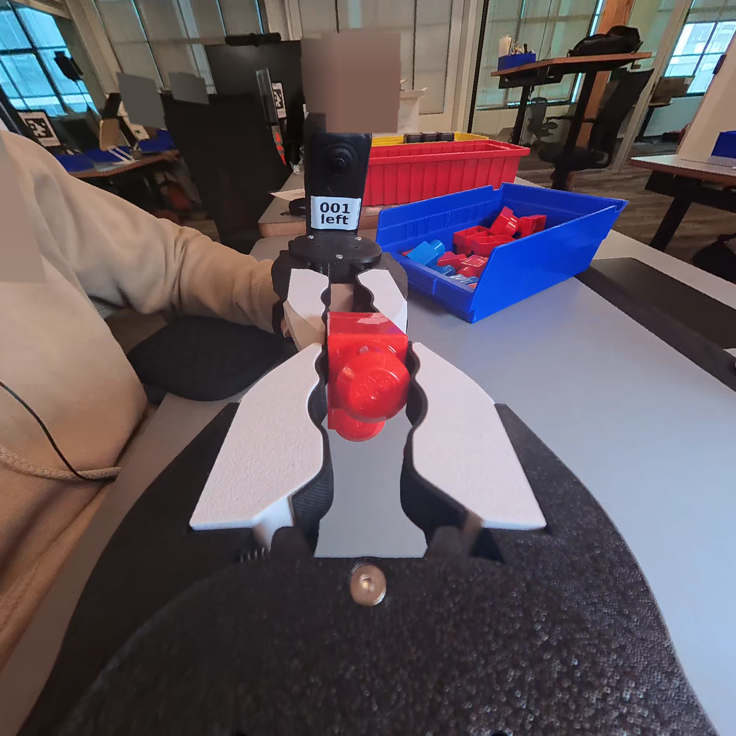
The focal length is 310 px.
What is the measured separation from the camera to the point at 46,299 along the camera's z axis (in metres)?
0.26

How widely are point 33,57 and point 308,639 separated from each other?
7.67 m

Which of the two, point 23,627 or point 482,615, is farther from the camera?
point 23,627

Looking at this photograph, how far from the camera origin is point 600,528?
6.1cm

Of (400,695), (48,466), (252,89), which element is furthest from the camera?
(252,89)

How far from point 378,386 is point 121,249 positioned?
0.39 meters

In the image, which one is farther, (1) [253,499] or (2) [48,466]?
(2) [48,466]

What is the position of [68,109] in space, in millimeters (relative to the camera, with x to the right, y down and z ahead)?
(-4379, -3790, 4520)

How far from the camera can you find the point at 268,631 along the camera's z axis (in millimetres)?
45

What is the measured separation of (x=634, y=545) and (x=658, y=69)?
6.49 m

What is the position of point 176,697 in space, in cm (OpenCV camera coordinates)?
(-2.4, 4.2, 3.9)

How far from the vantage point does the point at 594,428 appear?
10.50 inches

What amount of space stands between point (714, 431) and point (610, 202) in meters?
0.35

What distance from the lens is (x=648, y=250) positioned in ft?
1.81

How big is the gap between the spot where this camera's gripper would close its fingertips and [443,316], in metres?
0.30

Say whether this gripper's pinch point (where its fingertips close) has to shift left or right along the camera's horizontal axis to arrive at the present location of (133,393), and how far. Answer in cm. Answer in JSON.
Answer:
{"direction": "left", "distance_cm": 23.5}

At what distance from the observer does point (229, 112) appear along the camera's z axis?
1091 mm

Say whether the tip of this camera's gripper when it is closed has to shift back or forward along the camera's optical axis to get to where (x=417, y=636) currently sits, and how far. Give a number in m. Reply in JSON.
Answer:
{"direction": "back", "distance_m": 0.100}

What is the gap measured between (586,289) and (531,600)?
0.53 metres

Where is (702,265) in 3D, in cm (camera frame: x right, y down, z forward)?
(167.2, -51.4, 154.1)

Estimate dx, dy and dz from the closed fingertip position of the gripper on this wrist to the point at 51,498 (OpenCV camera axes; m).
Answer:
(-0.225, 0.101, 0.076)

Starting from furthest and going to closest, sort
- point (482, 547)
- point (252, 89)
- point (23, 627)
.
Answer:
point (252, 89), point (23, 627), point (482, 547)

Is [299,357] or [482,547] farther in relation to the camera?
[299,357]

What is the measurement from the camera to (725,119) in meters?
3.39

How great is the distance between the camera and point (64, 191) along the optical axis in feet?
0.99

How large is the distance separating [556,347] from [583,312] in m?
0.10

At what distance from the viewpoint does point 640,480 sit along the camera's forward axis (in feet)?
0.75
